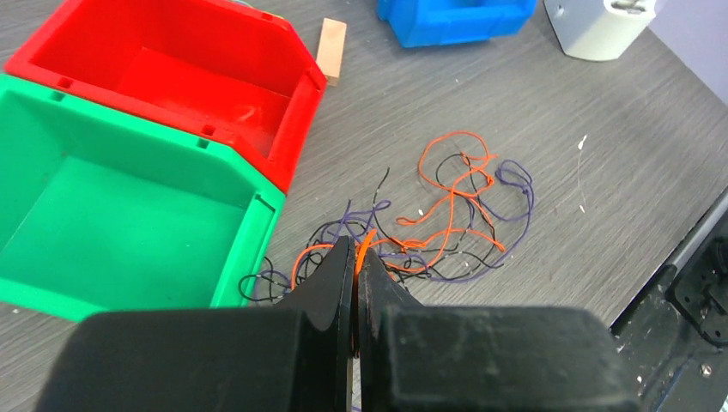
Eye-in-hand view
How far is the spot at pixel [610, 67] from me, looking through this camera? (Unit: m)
0.501 m from the camera.
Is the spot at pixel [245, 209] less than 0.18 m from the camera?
no
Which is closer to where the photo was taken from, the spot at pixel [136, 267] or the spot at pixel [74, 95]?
The spot at pixel [74, 95], it seems.
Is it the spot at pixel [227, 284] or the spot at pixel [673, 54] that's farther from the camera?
The spot at pixel [673, 54], it's more distant.
